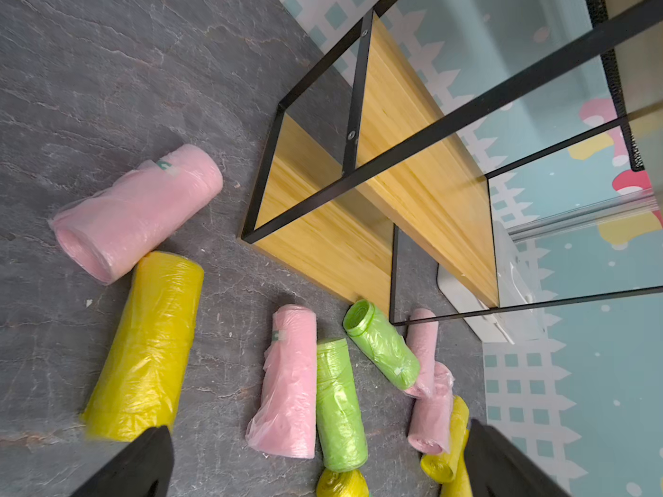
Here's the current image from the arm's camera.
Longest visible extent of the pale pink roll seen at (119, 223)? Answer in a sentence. The true length of the pale pink roll seen at (119, 223), not its pixel size, is 0.138 metres.
